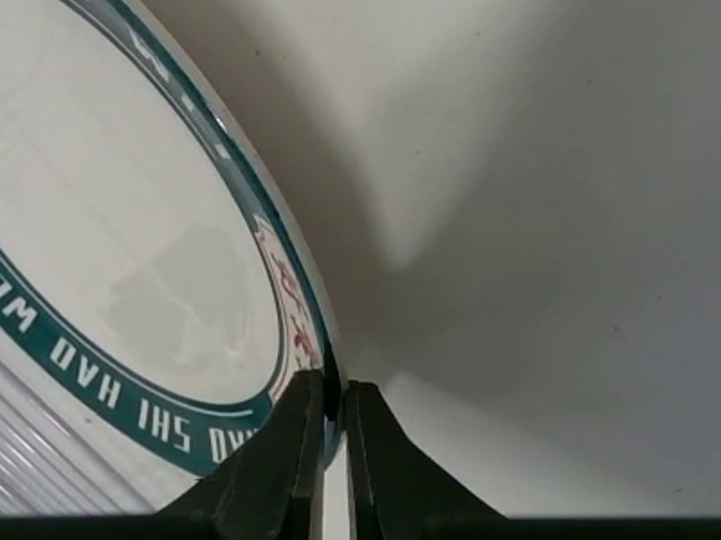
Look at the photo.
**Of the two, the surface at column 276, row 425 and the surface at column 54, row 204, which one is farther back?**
I'd go with the surface at column 54, row 204.

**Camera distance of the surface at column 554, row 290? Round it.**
12 cm from the camera.

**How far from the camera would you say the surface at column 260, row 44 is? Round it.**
It's 12 cm away.

